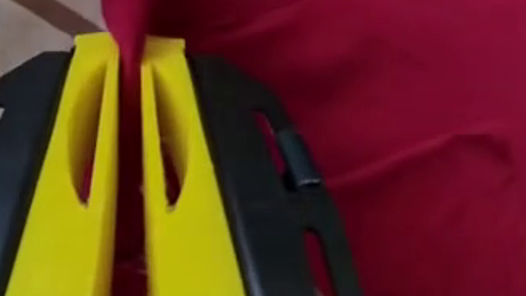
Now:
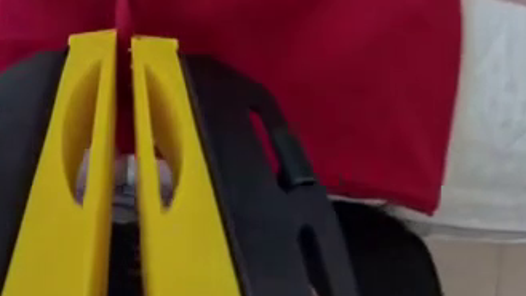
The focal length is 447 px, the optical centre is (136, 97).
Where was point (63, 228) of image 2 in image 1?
moved
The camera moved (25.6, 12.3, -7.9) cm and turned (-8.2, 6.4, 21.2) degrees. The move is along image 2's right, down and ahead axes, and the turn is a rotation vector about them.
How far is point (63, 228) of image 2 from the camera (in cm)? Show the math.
In image 1: it moved, so can't triangulate
Depth ~ 7.4 cm
